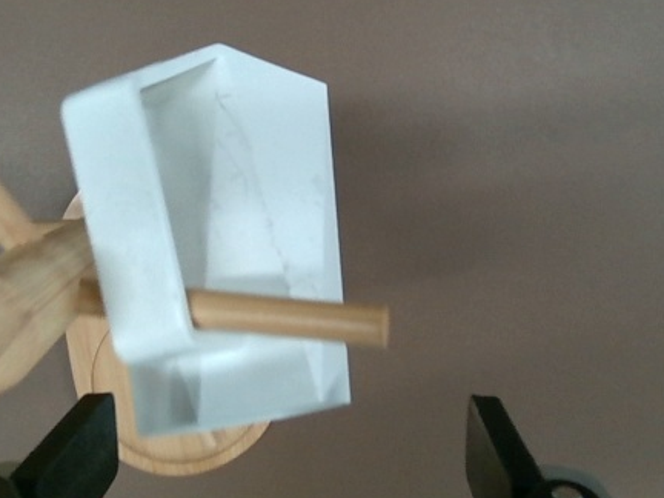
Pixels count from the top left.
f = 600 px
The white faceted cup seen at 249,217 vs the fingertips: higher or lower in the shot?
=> higher
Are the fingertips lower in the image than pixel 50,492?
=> no
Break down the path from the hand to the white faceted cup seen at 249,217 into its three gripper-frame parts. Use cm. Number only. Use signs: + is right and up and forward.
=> (-1.1, +5.9, +0.2)
